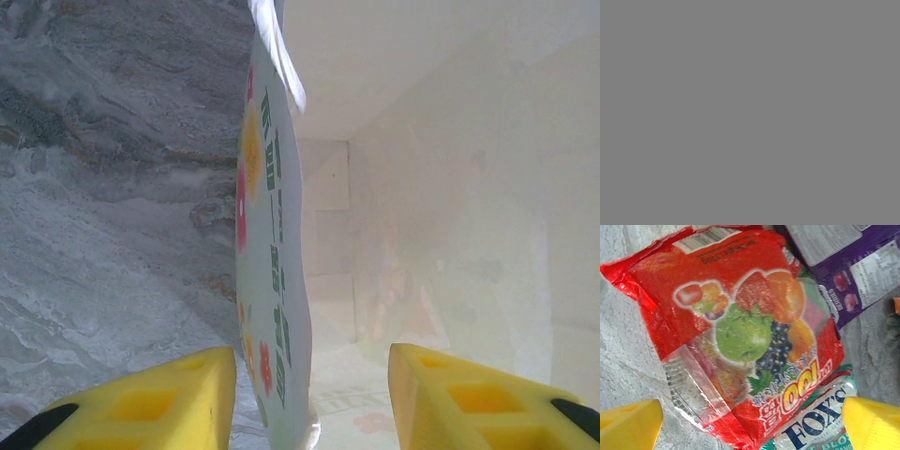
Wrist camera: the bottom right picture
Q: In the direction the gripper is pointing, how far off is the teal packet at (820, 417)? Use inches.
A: 2.0 in
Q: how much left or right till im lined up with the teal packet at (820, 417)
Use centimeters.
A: 6.4 cm right
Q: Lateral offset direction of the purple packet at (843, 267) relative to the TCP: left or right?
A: right
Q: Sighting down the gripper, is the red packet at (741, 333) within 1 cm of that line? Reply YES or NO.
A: NO
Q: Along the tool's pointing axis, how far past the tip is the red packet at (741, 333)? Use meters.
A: 0.029 m
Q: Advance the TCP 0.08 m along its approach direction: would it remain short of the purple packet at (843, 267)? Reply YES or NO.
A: YES
